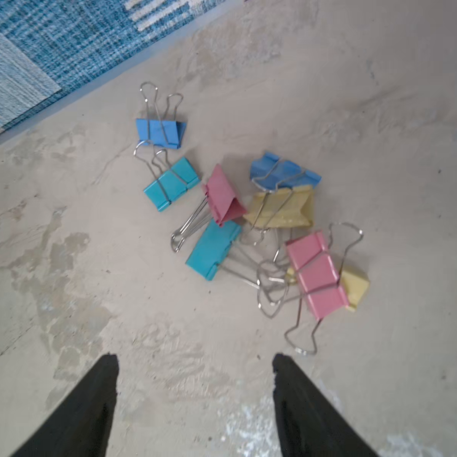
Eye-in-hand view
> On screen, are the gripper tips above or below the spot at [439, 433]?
Above.
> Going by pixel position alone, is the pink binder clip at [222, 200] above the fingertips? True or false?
True.
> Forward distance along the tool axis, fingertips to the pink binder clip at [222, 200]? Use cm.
13.4 centimetres.
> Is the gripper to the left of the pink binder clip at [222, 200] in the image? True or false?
true
